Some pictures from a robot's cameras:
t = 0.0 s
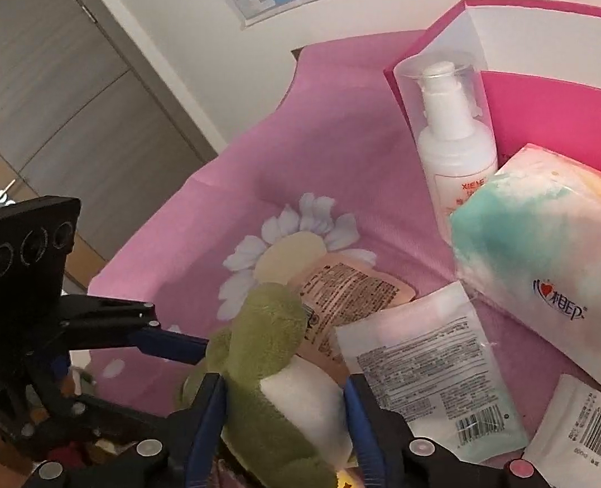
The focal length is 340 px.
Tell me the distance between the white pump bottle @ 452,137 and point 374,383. The distance of the white pump bottle @ 452,137 from point 374,383 is about 4.6 inches.
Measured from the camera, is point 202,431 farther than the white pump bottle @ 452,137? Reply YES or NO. NO.
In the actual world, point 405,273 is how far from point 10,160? The direct distance between point 405,273 and point 10,160 works out to 55.2 inches.
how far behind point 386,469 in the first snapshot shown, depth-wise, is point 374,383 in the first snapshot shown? Seen from the camera, point 374,383 in the first snapshot shown lies further off than point 386,469 in the first snapshot shown by about 3.3 inches.
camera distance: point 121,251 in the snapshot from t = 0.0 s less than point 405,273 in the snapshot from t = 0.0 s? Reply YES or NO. NO.
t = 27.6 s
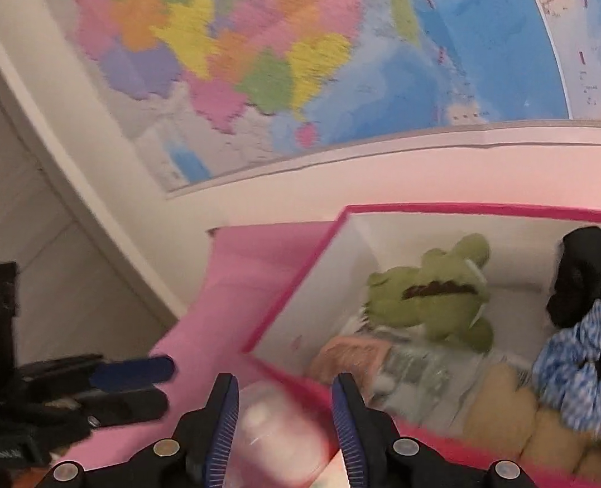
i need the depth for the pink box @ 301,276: The camera sees the pink box @ 301,276 at a depth of 11.7 inches.
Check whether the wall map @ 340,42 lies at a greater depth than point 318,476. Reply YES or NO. YES.
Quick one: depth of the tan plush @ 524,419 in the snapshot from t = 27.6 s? The distance between the camera and the tan plush @ 524,419 in the snapshot from t = 27.6 s comes out to 5.7 inches.
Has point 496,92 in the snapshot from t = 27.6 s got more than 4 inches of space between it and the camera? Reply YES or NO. YES.
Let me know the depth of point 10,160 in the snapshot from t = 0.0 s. The z-distance from the camera to point 10,160 in the snapshot from t = 0.0 s is 36.6 inches.
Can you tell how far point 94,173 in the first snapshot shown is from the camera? Point 94,173 in the first snapshot shown has a depth from the camera of 45.4 inches.
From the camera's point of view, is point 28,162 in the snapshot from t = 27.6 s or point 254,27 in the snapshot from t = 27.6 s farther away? Depth comparison of point 254,27 in the snapshot from t = 27.6 s and point 28,162 in the snapshot from t = 27.6 s: the farther is point 28,162 in the snapshot from t = 27.6 s.
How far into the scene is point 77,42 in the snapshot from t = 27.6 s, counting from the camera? Looking through the camera, point 77,42 in the snapshot from t = 27.6 s is about 21.1 inches away.
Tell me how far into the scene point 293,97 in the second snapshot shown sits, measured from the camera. Relative to the camera, point 293,97 in the second snapshot shown sits at a depth of 13.8 inches.
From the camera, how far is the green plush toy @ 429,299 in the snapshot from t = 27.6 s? From the lens, the green plush toy @ 429,299 in the snapshot from t = 27.6 s is about 9.4 inches away.
